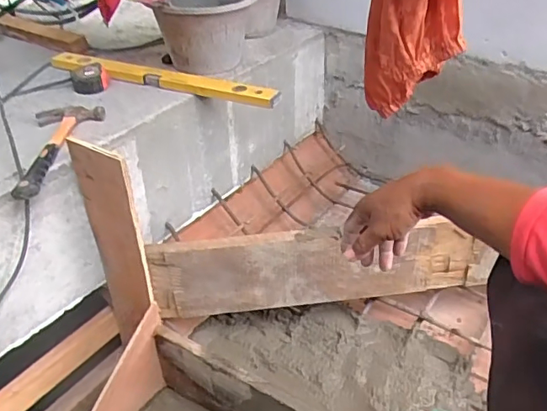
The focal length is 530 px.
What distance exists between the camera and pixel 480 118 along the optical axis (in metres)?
1.331

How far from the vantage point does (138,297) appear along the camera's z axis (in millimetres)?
1067

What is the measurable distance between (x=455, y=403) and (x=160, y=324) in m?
0.601

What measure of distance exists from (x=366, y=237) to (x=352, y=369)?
543mm

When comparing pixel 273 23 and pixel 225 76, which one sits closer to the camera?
pixel 225 76

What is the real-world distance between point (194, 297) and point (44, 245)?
299mm

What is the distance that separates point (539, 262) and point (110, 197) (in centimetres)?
69.3

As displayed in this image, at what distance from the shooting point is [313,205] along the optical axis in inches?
60.30

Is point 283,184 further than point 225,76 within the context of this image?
Yes

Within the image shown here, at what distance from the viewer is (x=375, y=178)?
162.8 cm

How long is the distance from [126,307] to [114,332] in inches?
3.66

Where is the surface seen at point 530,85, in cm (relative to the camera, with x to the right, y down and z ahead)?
(58.8, -27.5, 120.4)

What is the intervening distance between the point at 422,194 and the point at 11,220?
67.3 cm

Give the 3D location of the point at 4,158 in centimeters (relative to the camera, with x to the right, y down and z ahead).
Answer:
(-47.3, -8.3, 94.6)

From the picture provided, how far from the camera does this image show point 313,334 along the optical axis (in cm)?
114.5

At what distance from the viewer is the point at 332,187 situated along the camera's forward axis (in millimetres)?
1582

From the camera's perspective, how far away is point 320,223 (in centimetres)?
150.3

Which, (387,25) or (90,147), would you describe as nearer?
(387,25)

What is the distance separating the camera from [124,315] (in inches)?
45.24

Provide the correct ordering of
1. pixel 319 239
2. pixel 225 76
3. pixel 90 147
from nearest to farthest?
pixel 90 147
pixel 319 239
pixel 225 76

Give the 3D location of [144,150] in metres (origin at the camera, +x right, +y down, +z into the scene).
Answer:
(-0.261, -0.110, 1.078)

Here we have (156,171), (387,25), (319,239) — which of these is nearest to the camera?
(387,25)

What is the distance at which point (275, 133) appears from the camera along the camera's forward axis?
1.460 metres
